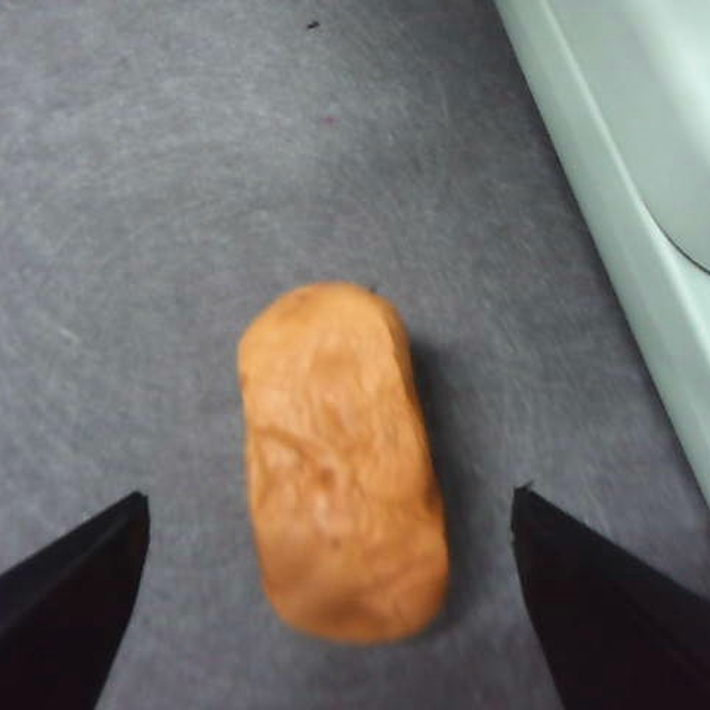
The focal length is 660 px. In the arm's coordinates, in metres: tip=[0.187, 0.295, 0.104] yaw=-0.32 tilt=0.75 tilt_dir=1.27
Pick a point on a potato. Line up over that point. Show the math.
Potato: at (340, 460)
Where the gripper would land: (334, 538)
Offset right in the picture ≈ 0.001 m
Offset up in the picture ≈ 0.018 m
Picture right, in the arm's axes = (cos(yaw), sin(yaw)) = (cos(-0.32), sin(-0.32)) = (0.949, -0.315)
Picture up, in the arm's axes = (-sin(yaw), cos(yaw)) = (0.315, 0.949)
Move = offset right × picture right + offset up × picture up = 0.001 × (0.949, -0.315) + 0.018 × (0.315, 0.949) = (0.007, 0.017) m
Goal = tip + move = (0.187, 0.295) + (0.007, 0.017) = (0.194, 0.312) m
Length of the move = √(0.007² + 0.017²) = 0.018 m
Lined up to begin with (within 0.02 m)? 0.018 < 0.02, so yes
